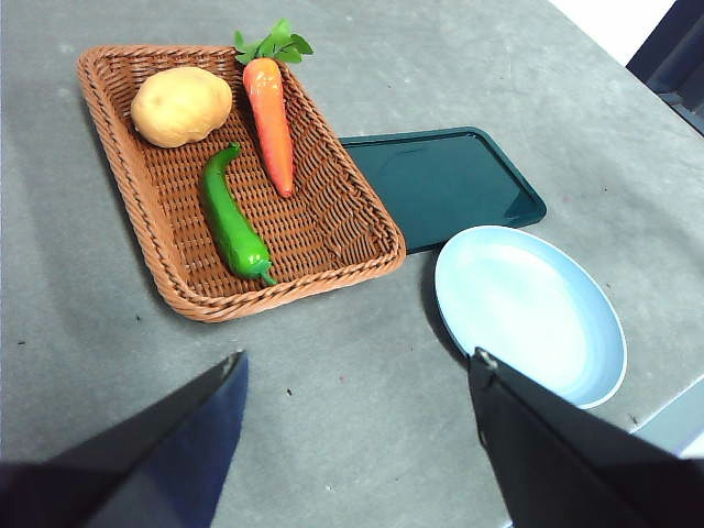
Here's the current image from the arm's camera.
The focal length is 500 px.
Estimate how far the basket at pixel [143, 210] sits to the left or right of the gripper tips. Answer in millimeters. 152 mm to the left.
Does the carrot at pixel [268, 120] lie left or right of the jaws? Left for the carrot at pixel [268, 120].
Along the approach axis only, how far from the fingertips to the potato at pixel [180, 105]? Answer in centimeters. Close to 33.6 cm.
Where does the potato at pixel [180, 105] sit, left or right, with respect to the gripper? Should be left.
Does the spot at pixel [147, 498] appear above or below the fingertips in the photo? In the photo, the spot at pixel [147, 498] is below the fingertips.
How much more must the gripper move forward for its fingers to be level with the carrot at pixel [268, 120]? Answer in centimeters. Still 37.2 cm.
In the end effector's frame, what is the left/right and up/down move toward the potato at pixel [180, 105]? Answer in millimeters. Shift 154 mm to the left and 50 mm up.
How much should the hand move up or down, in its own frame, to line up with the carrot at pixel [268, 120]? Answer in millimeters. Go 34 mm up.
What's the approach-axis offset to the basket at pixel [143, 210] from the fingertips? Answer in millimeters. 228 mm from the fingertips.
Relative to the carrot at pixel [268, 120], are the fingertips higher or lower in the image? In the image, the fingertips appear lower than the carrot at pixel [268, 120].
